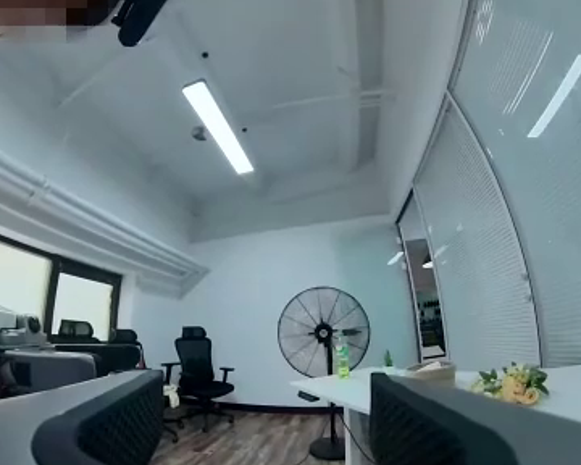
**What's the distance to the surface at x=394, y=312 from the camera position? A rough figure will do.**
2.8 metres

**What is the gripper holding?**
Nothing

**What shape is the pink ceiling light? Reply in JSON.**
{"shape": "long rectangle", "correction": "the ceiling light is white, not pink"}

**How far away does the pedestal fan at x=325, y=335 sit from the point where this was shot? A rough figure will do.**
2.0 metres

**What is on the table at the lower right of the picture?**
A bunch of flowers

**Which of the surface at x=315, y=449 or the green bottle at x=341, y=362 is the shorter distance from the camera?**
The green bottle at x=341, y=362

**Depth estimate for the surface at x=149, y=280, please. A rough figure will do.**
2.8 metres

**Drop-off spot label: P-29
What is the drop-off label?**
P-29

